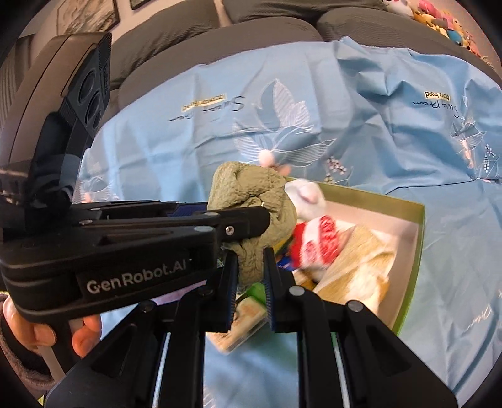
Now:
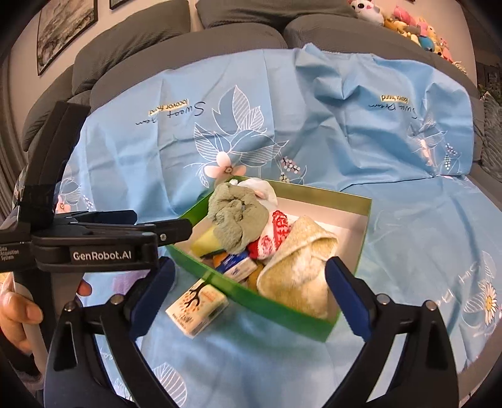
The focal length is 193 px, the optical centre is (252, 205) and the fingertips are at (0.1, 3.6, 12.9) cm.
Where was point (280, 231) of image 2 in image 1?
[326, 237]
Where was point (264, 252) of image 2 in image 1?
[307, 260]
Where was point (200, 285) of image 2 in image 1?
[240, 297]
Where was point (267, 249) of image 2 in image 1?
[310, 256]
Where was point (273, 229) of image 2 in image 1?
[318, 235]
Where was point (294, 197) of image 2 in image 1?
[342, 201]
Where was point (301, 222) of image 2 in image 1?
[360, 233]
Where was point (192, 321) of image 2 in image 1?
[230, 336]
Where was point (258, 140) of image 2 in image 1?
[303, 138]
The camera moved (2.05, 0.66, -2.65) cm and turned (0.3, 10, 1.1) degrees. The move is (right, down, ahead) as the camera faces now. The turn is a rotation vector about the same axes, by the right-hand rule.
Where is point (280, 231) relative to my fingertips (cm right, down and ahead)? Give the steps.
In image 1: (326, 237)
Lens distortion: too large to triangulate
Depth by eye ≈ 22.0 cm
Right of the camera = (x − centre x) × depth / focal length = (280 − 252) × 22.0 / 193 = 3.2 cm
Down from the camera = (y − centre y) × depth / focal length = (231 − 205) × 22.0 / 193 = 3.0 cm
Offset = (right, down, depth) − fingertips = (3.2, 3.0, 22.0) − (0.1, 3.6, 12.9) = (3.1, -0.6, 9.1) cm
Between the fingers? no
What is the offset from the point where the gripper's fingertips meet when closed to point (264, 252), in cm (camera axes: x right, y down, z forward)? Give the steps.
In image 1: (307, 260)
Lens distortion: too large to triangulate
Depth by eye ≈ 21.2 cm
Right of the camera ≈ 1.4 cm
Down from the camera ≈ 5.3 cm
Offset = (right, down, depth) − fingertips = (1.4, 5.3, 21.2) − (0.1, 3.6, 12.9) = (1.3, 1.7, 8.3) cm
Between the fingers? no
